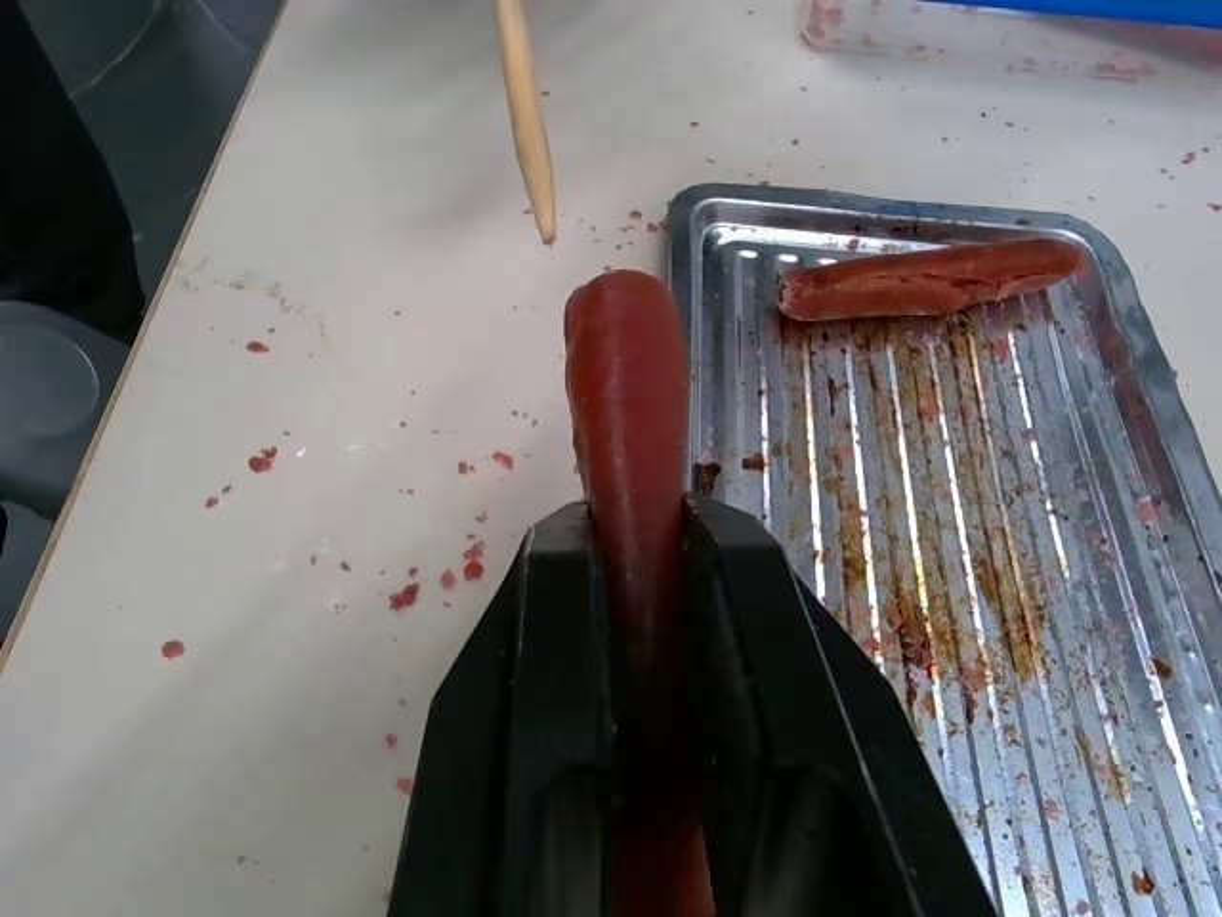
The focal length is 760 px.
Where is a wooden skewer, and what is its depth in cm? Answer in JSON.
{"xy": [520, 100], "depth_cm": 13.0}
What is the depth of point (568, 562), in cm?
7.5
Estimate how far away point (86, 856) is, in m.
0.142
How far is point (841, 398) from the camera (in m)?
0.204
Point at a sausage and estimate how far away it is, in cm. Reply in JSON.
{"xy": [940, 281], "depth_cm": 20.9}
